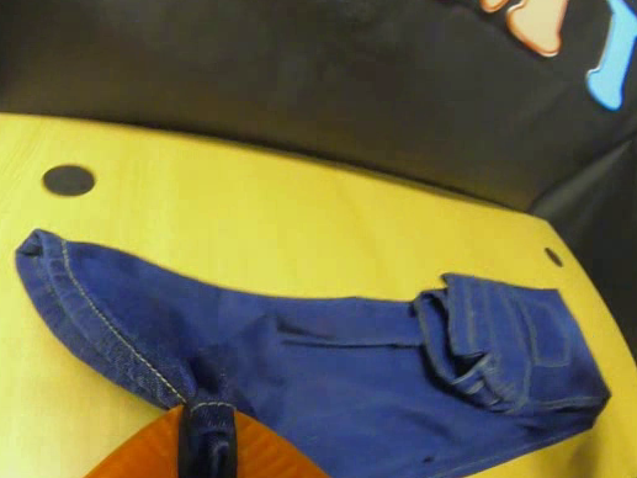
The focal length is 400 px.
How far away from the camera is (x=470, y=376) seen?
313 millimetres

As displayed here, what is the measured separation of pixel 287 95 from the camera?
44.5 centimetres

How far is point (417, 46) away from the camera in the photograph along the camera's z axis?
0.424m

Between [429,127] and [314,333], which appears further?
[429,127]

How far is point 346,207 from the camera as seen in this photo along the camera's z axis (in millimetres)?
511

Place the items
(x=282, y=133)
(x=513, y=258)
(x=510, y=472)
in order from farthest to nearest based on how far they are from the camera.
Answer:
(x=513, y=258), (x=282, y=133), (x=510, y=472)

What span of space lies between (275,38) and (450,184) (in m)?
0.427

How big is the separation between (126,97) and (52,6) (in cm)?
15.4

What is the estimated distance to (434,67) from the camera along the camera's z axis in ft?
1.497

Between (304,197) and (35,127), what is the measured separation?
35.2cm

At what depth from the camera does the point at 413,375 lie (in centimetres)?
31.6

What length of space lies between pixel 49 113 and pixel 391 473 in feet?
1.752

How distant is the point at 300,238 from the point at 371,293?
101 millimetres

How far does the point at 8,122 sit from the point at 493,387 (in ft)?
2.039

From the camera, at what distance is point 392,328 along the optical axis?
347 mm

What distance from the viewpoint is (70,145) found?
0.375m

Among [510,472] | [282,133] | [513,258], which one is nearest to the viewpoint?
[510,472]

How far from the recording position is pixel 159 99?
401 millimetres

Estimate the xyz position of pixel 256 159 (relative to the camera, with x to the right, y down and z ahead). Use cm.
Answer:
(-7.7, -11.9, 50.4)

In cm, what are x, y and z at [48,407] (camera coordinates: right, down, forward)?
(-15.9, 11.9, 17.9)

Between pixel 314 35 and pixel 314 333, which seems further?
pixel 314 35

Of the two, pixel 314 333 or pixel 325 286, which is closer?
pixel 314 333

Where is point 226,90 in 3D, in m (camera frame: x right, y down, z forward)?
(-0.097, -0.196, 0.417)
